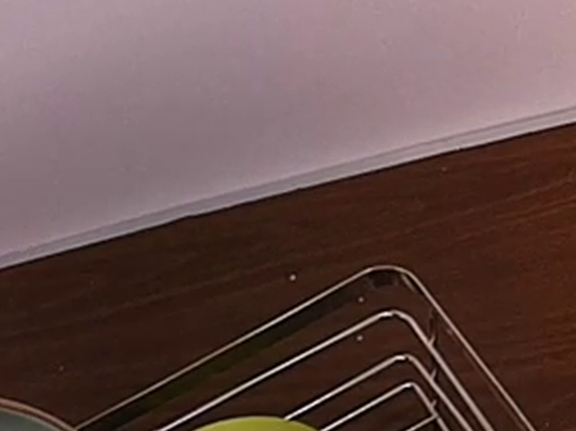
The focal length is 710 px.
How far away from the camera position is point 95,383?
1.680ft

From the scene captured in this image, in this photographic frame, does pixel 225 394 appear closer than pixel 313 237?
Yes

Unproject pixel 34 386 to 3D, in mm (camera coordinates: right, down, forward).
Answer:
(-203, 135, 533)

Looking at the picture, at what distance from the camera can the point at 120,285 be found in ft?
1.916

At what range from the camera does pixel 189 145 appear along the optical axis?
0.607 metres

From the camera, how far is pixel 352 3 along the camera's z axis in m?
0.517

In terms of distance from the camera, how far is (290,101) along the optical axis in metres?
0.576

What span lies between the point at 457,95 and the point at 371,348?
0.234 m

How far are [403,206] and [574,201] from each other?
13.1 centimetres

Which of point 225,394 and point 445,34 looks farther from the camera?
point 445,34

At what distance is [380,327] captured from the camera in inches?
18.22

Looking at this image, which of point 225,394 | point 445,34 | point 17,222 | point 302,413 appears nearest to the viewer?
point 302,413

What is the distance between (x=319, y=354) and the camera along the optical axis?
463 millimetres

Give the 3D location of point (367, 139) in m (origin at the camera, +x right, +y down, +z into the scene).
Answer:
(0.067, -0.065, 0.599)

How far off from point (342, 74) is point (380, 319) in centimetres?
20.3

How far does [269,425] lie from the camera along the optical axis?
12.08 inches

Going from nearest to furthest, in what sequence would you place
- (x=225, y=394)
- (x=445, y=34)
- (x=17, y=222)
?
(x=225, y=394) < (x=445, y=34) < (x=17, y=222)

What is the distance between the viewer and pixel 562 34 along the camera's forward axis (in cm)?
52.6

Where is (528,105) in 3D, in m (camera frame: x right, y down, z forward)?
(0.202, -0.094, 0.570)

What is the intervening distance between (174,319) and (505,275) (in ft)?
0.809

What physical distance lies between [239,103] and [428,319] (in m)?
0.241

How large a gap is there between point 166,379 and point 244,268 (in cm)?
10.8

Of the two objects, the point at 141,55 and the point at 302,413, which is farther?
the point at 141,55
